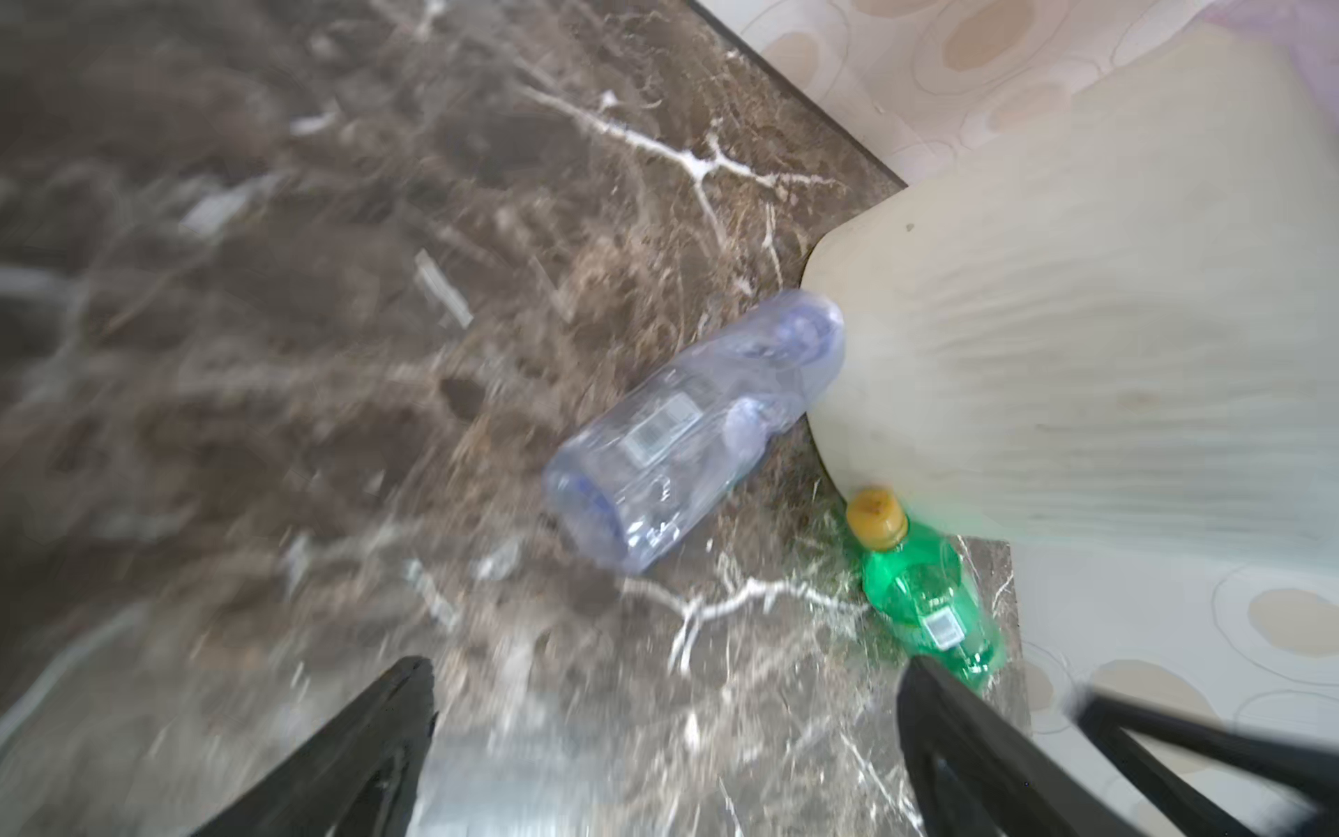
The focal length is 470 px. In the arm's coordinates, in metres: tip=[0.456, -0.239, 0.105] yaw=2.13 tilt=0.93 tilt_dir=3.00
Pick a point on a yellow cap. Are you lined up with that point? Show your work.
Yellow cap: at (876, 518)
Where the gripper would land if lowered vertically: (486, 620)
Error right in the image ≈ 0.208 m
Error up in the image ≈ 0.030 m
Image right, in the arm's axes = (cos(yaw), sin(yaw)) = (cos(2.13), sin(2.13)) = (-0.531, 0.848)
Image up, in the arm's axes = (-sin(yaw), cos(yaw)) = (-0.848, -0.531)
Move = error right * image right + error up * image up = 0.208 * (-0.531, 0.848) + 0.030 * (-0.848, -0.531) = (-0.136, 0.160) m
New position = tip + move = (0.456, -0.239) + (-0.136, 0.160) = (0.320, -0.079) m
Distance to move = sqrt((-0.136)^2 + 0.160^2) = 0.210 m
Lined up (within 0.02 m)? 0.210 >= 0.02, so no
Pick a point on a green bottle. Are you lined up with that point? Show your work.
Green bottle: at (923, 594)
Where the gripper would land if lowered vertically: (486, 620)
Error right in the image ≈ 0.243 m
Error up in the image ≈ -0.011 m (measured parallel to the ground, though from here the point appears above the landing spot)
Image right, in the arm's axes = (cos(yaw), sin(yaw)) = (cos(2.13), sin(2.13)) = (-0.531, 0.848)
Image up, in the arm's axes = (-sin(yaw), cos(yaw)) = (-0.848, -0.531)
Move = error right * image right + error up * image up = 0.243 * (-0.531, 0.848) + (-0.011) * (-0.848, -0.531) = (-0.120, 0.212) m
New position = tip + move = (0.456, -0.239) + (-0.120, 0.212) = (0.336, -0.027) m
Distance to move = sqrt((-0.120)^2 + 0.212^2) = 0.244 m
Lined up (within 0.02 m)? 0.244 >= 0.02, so no
